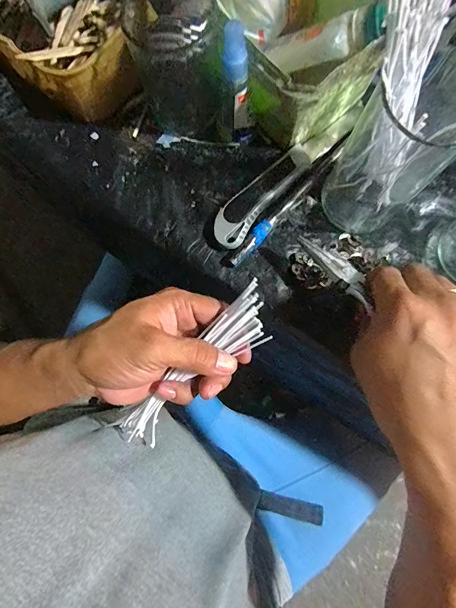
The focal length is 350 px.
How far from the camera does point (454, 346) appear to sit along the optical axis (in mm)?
219

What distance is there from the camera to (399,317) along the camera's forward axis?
225 mm

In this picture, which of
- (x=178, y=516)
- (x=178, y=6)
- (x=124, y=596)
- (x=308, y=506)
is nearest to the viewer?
(x=124, y=596)

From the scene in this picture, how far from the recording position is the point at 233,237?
31.5 centimetres

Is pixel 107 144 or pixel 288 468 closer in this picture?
pixel 107 144

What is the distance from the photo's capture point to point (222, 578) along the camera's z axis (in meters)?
0.252

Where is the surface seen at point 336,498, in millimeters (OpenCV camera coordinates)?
(151, 271, 484)

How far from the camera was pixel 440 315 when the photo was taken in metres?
0.222

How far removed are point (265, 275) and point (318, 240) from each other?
61 mm

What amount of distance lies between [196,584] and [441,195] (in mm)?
380

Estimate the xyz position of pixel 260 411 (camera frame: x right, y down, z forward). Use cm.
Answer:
(5.0, 16.2, 52.4)

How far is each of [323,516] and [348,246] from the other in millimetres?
372

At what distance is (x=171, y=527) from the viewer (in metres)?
0.267

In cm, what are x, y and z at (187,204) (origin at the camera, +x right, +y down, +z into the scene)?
(-3.9, -9.6, 33.4)

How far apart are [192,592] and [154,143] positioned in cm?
37.3

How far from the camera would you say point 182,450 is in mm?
350

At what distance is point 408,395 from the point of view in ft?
0.714

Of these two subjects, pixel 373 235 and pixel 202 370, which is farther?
pixel 373 235

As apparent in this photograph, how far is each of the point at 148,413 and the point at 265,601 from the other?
13.59 inches

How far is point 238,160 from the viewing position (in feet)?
1.121

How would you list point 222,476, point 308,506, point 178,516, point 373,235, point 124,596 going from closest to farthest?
1. point 124,596
2. point 178,516
3. point 373,235
4. point 222,476
5. point 308,506

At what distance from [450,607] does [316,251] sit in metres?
0.249

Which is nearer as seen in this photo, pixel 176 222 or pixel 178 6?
pixel 178 6
